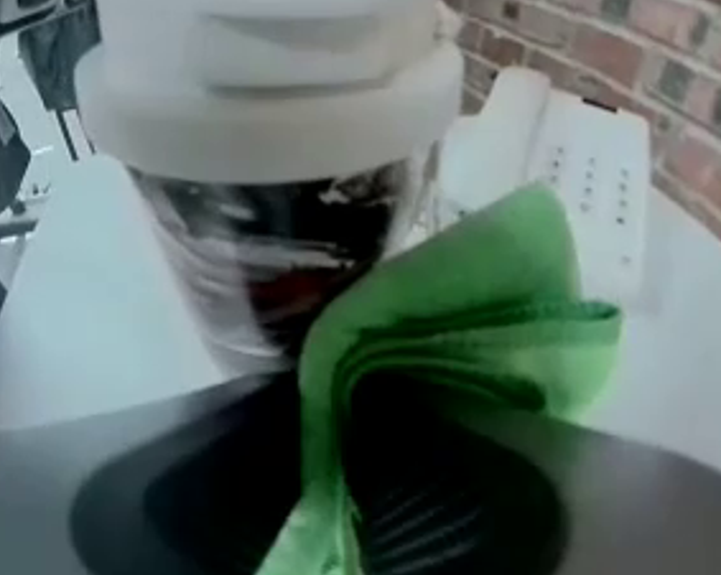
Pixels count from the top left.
At which pixel can you see the drink container, and how far away, in centimeters? If it isn't there, say 'absent'. Answer: (261,197), 6 centimeters
